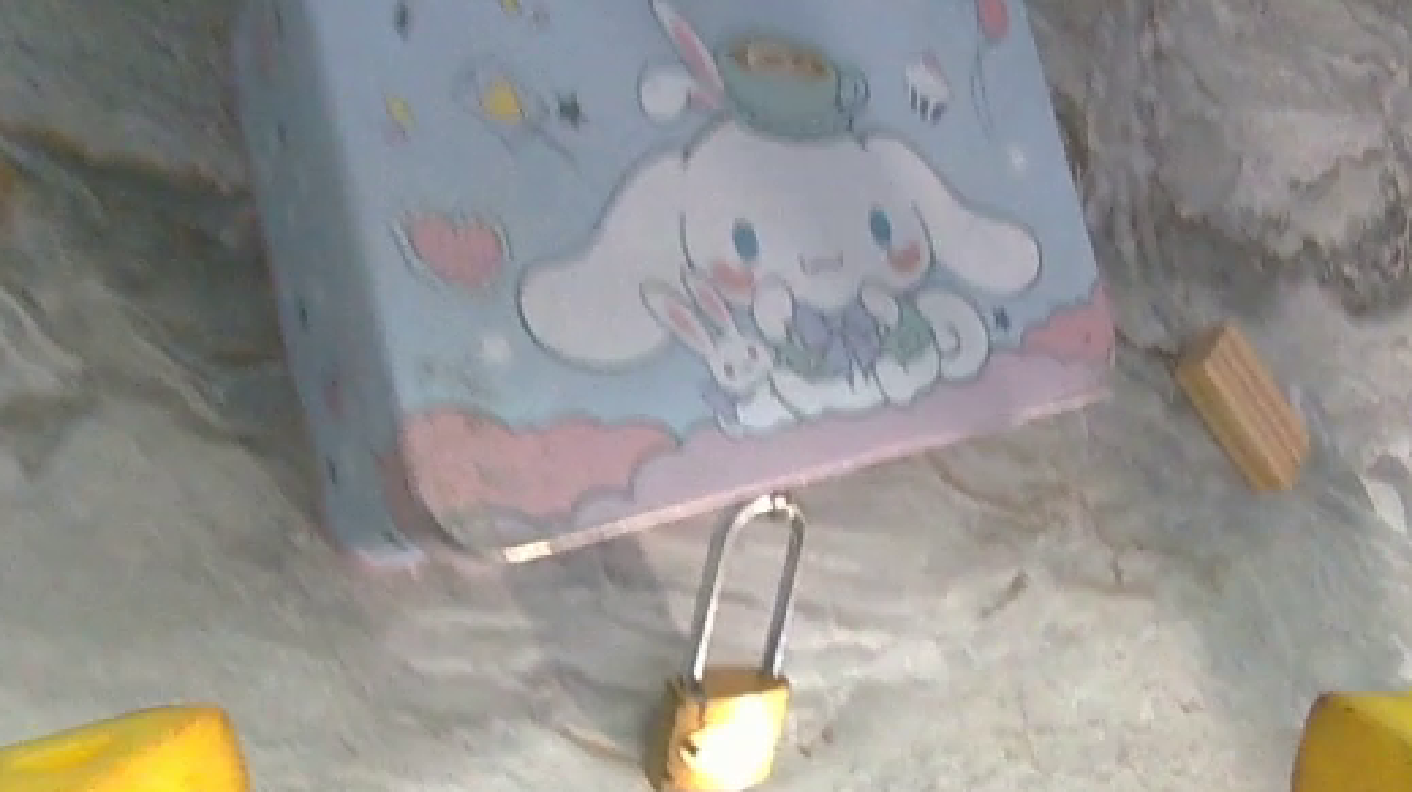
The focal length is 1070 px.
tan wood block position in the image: (x=1241, y=406)
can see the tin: Yes.
